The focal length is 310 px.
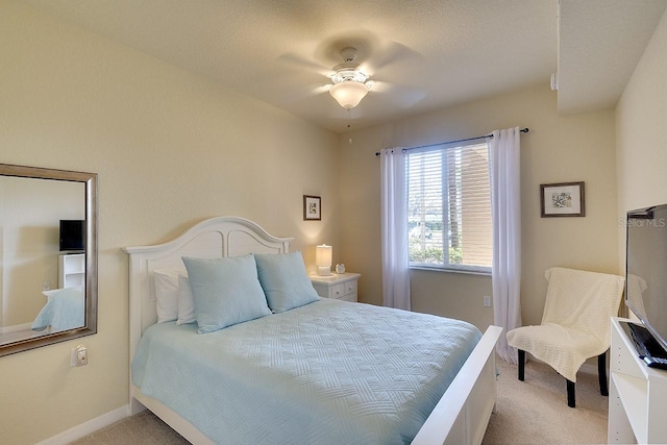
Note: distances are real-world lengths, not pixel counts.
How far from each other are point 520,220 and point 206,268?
2.82 metres

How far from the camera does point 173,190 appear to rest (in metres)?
2.53

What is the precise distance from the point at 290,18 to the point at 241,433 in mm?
2271

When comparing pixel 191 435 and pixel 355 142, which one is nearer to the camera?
pixel 191 435

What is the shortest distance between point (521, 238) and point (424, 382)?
2.26 meters

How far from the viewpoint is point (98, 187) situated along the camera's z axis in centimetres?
211

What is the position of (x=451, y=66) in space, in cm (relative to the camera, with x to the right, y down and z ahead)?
(96, -126, 253)

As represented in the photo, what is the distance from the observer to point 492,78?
277 cm

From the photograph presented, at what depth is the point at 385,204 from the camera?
378 cm

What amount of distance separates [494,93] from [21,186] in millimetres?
3777

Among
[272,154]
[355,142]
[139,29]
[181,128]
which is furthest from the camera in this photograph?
[355,142]

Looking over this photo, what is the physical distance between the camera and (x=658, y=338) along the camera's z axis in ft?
4.26

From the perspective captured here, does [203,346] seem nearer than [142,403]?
Yes

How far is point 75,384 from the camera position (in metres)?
2.01

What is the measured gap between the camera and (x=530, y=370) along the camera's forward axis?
280 centimetres

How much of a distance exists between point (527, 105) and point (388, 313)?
2.40 meters

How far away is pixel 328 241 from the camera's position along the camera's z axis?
4152 millimetres

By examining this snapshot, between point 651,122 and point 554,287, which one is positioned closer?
point 651,122

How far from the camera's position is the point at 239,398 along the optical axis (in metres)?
1.45

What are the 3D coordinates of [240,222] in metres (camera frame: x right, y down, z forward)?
(-0.88, 0.00, 2.95)

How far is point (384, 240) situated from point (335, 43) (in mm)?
2254

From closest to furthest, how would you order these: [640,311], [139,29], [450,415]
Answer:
[450,415] → [640,311] → [139,29]

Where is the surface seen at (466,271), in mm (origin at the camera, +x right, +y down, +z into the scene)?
(1427, 526, 3355)
